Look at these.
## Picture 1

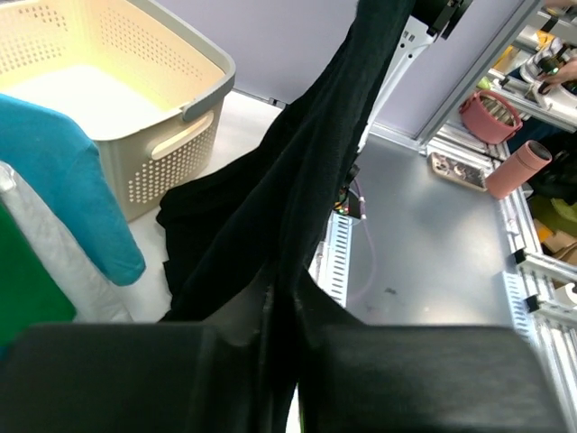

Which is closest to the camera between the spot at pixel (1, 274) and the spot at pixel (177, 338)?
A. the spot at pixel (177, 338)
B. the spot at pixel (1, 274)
A.
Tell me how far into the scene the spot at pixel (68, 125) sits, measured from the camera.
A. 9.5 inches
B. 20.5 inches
A.
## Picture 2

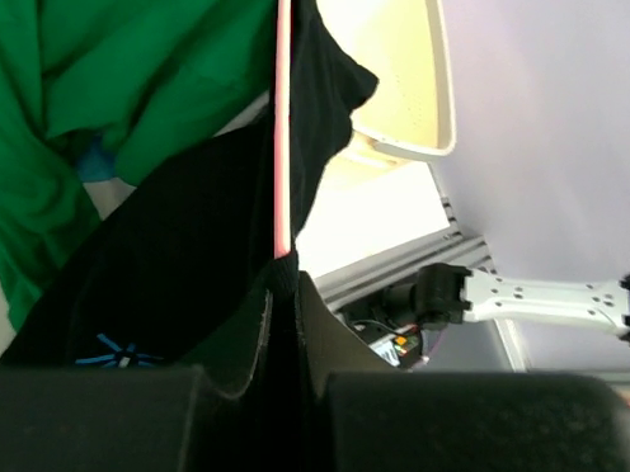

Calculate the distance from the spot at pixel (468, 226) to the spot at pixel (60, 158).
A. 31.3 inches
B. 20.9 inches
A.
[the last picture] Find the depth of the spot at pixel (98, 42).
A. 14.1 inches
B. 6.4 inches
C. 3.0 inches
A.
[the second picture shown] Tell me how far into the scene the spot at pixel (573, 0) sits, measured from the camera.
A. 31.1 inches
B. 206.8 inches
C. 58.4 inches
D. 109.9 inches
A.
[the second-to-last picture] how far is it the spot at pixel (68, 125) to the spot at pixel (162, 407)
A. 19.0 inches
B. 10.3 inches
B.
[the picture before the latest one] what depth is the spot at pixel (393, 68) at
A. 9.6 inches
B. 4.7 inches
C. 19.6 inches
C.
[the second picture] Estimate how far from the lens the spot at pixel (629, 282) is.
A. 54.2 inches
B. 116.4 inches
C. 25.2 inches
C.
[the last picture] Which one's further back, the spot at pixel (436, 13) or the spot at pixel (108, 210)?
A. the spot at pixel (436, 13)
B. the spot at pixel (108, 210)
A.
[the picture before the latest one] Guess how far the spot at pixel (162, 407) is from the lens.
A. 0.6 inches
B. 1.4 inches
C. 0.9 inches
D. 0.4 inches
B.
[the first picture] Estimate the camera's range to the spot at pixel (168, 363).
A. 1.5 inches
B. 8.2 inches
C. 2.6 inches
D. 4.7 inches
A.
